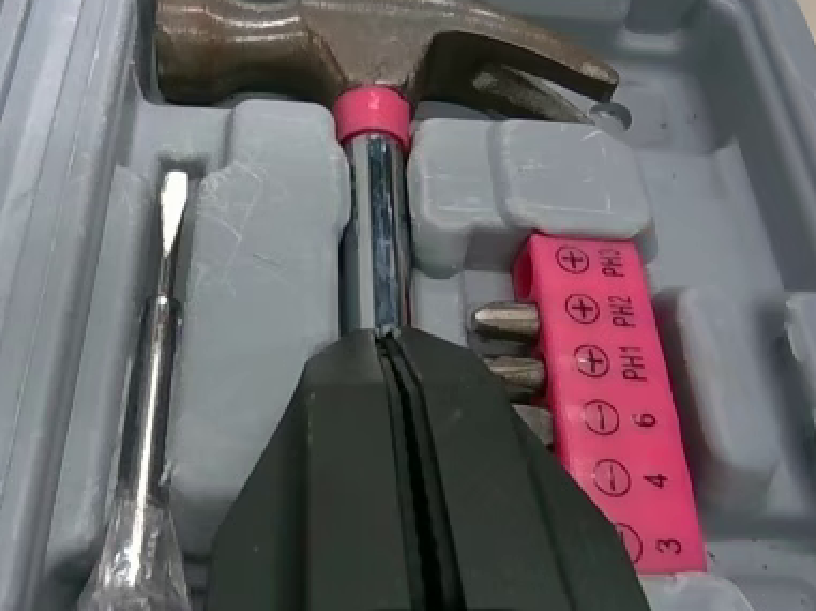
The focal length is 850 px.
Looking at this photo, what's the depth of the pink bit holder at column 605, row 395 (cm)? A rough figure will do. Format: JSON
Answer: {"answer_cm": 10}
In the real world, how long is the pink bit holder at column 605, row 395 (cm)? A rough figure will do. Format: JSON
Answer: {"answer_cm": 4}
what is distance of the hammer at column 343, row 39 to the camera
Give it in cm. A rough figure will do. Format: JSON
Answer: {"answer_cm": 13}
